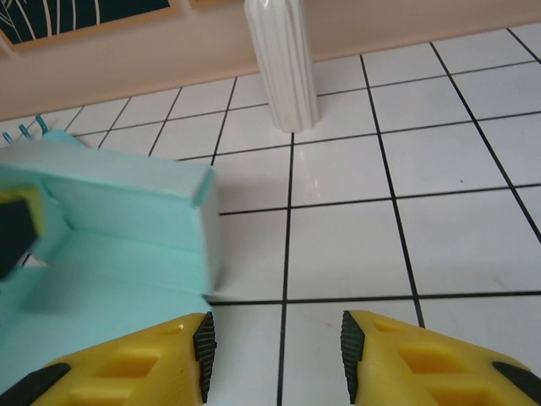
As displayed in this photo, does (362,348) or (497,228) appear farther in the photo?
(497,228)

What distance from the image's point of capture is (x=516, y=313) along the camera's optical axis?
22.4cm

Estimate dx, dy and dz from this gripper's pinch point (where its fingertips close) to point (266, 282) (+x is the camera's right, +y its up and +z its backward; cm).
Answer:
(-0.5, -3.0, -19.1)

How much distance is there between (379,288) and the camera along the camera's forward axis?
0.849 feet

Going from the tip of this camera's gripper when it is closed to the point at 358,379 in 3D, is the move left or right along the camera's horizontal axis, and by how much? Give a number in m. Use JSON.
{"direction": "right", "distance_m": 0.020}

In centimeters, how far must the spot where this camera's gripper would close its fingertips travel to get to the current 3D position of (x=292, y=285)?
18.8

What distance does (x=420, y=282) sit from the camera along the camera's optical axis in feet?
0.832

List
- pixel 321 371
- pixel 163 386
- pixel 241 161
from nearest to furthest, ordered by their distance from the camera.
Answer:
pixel 163 386
pixel 321 371
pixel 241 161

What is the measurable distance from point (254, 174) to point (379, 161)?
0.136 meters

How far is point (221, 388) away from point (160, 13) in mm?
539

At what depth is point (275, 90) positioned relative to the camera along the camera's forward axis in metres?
0.374

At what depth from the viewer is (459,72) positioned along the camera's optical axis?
1.379 feet

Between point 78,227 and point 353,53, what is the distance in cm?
45.7

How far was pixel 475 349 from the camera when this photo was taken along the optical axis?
0.066 m

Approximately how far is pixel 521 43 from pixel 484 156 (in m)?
0.232

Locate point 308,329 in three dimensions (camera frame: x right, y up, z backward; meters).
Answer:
(0.028, -0.092, -0.250)

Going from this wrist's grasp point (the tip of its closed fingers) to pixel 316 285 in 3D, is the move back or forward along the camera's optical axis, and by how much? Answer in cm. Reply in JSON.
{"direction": "forward", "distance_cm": 17.9}

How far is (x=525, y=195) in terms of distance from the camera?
0.927 ft

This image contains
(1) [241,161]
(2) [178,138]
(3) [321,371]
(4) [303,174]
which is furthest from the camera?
(2) [178,138]

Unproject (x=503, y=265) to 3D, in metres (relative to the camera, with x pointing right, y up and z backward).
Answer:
(0.175, -0.044, -0.248)

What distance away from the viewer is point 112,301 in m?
0.252

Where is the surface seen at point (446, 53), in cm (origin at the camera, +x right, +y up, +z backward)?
(24.3, 21.1, -45.6)

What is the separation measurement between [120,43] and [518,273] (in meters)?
0.631

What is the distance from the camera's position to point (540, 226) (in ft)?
0.858

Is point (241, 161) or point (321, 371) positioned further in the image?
point (241, 161)

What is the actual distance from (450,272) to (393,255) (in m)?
0.043

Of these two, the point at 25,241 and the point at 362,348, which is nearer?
the point at 362,348
